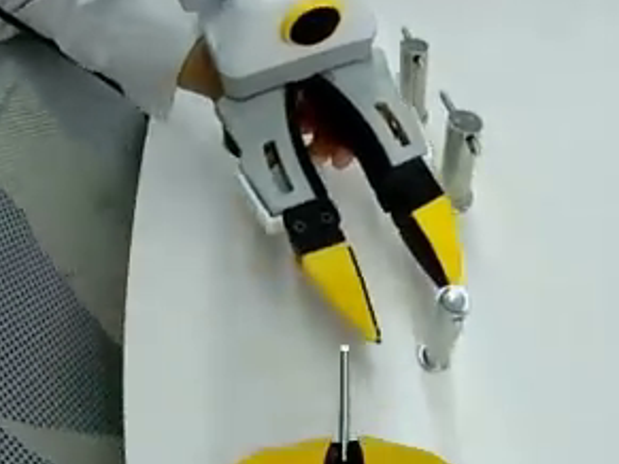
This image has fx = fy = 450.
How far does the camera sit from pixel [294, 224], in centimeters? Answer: about 19.4 cm
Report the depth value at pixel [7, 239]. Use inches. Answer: about 9.2 in
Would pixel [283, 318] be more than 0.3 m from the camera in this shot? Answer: no
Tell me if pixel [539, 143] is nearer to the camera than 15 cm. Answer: no
